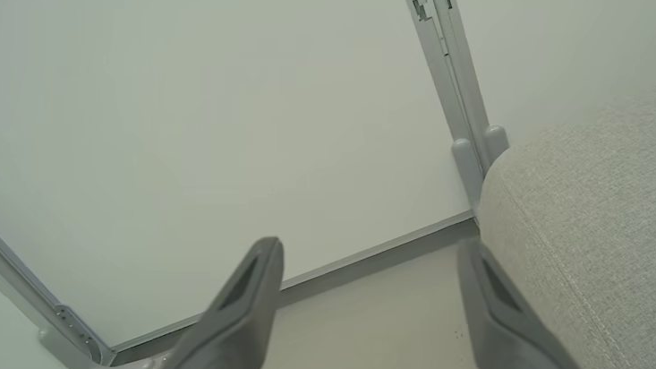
Q1. Report the point-to-point distance between the surface at 307,208 and the surface at 164,94. Use inches. Round it. Number only.
A1. 14

Q2. From the camera, how far is the surface at 307,208 (inches)? Round it. Number only.
A2. 36

Q3. Less than 90 inches between the lens and the surface at 306,207? Yes or no?
A3. Yes

Q4. depth check: the surface at 136,220 beyond the surface at 653,51? Yes or no?
A4. Yes

